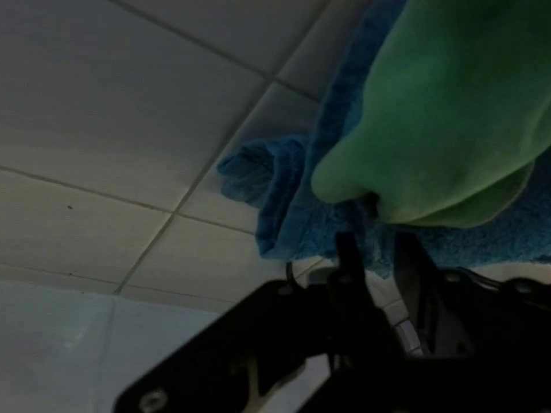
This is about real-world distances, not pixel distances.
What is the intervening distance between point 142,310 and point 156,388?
278mm

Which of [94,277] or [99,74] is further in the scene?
[94,277]

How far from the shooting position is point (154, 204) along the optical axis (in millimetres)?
240

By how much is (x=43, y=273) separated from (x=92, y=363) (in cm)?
7.3

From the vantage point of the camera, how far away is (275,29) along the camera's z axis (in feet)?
0.494

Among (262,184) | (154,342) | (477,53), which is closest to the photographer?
(477,53)

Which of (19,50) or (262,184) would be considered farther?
(262,184)

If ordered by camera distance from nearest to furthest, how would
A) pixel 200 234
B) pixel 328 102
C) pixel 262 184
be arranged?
pixel 328 102, pixel 262 184, pixel 200 234

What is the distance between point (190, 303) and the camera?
0.360 meters

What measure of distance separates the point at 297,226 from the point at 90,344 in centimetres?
22.2

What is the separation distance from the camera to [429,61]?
117 mm

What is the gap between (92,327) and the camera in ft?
1.062

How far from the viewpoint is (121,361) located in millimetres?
322

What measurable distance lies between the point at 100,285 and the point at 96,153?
0.508 ft

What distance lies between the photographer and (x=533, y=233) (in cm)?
16.9

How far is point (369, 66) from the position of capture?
0.485 ft

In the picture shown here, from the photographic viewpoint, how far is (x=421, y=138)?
123 millimetres

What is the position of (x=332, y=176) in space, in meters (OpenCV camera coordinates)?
(0.020, -0.010, 0.145)

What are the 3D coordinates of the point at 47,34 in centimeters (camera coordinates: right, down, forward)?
(-7.8, -6.0, 15.2)

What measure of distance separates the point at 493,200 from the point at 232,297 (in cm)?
24.8

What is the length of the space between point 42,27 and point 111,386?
0.253 meters

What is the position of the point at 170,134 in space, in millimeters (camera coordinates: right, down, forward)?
(-47, -33, 194)

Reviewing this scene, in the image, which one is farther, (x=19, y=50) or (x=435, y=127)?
(x=19, y=50)
